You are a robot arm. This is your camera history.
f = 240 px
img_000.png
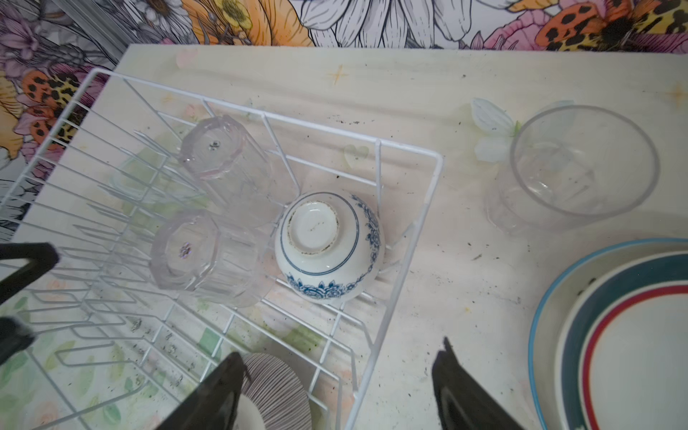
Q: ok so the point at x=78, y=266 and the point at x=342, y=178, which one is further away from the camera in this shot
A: Between the point at x=78, y=266 and the point at x=342, y=178, the greater distance from the camera belongs to the point at x=78, y=266.
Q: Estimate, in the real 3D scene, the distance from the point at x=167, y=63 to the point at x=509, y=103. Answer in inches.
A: The actual distance between the point at x=167, y=63 and the point at x=509, y=103 is close to 23.8 in.
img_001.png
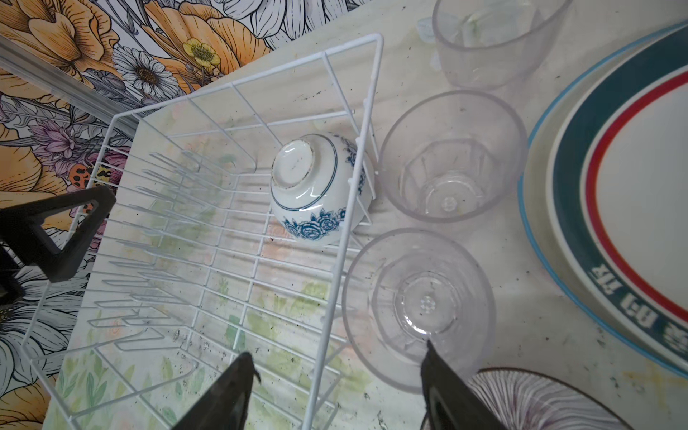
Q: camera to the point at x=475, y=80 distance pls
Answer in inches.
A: The depth at the point at x=475, y=80 is 7.0 in.
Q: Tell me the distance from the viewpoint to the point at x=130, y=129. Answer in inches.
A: The photo places the point at x=130, y=129 at a depth of 26.1 in.
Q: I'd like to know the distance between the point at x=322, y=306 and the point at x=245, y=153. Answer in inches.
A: Straight-line distance, the point at x=322, y=306 to the point at x=245, y=153: 10.1 in.
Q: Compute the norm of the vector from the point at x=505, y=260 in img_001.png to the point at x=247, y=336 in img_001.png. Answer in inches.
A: The distance separating the point at x=505, y=260 in img_001.png and the point at x=247, y=336 in img_001.png is roughly 11.2 in.
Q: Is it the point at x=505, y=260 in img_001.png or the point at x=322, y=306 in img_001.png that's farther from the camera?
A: Of the point at x=505, y=260 in img_001.png and the point at x=322, y=306 in img_001.png, the one with the larger depth is the point at x=322, y=306 in img_001.png.
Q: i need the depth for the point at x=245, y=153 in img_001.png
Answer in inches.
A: The depth at the point at x=245, y=153 in img_001.png is 14.9 in.
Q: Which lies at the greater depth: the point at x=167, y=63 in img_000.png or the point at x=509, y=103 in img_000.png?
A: In terms of distance to the camera, between the point at x=167, y=63 in img_000.png and the point at x=509, y=103 in img_000.png the larger belongs to the point at x=167, y=63 in img_000.png.
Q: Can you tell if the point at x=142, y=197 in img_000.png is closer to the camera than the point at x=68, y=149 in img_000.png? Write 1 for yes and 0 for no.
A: 1
